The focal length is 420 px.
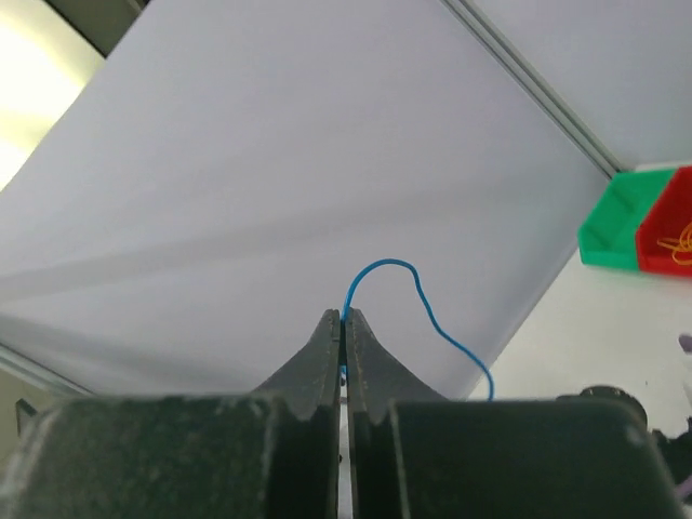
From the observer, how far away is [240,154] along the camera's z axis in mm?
767

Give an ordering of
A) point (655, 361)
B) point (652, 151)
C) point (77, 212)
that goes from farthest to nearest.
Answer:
point (652, 151)
point (77, 212)
point (655, 361)

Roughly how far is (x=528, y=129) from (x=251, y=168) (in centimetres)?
58.5

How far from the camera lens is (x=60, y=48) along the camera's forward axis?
2.645m

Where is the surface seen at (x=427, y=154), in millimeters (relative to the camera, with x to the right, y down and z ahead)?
(162, -224, 850)

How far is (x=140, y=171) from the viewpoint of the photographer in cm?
73.5

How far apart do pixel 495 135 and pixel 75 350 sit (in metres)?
0.919

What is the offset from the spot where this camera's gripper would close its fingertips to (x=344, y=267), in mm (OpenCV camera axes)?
(-4, -13, 701)

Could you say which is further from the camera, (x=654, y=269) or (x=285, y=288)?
(x=285, y=288)

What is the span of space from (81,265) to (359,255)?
507 mm

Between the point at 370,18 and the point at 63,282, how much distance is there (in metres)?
0.731

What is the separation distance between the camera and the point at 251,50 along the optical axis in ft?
2.430

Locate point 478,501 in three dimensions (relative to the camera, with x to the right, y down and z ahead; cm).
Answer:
(0.9, 1.6, 2.9)

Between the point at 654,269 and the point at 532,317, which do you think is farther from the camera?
the point at 532,317

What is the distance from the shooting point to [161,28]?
70.4cm

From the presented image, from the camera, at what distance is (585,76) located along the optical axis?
0.777 metres

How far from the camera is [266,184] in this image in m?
0.787

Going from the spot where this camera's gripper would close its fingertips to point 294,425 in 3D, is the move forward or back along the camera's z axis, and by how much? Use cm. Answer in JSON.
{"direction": "back", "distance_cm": 10.8}

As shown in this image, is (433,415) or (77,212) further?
(77,212)

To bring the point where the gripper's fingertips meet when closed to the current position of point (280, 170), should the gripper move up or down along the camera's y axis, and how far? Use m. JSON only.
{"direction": "up", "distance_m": 0.195}

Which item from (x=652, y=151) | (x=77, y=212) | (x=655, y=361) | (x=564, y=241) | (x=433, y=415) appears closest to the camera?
(x=433, y=415)

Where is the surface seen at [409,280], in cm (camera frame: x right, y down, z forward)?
(13.0, 3.2, 88.8)

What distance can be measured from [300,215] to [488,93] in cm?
46.0

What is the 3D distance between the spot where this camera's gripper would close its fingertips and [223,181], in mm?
681

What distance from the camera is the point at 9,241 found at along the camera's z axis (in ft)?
2.320

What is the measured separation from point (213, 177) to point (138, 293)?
0.252 meters

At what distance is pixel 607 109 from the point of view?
814 millimetres
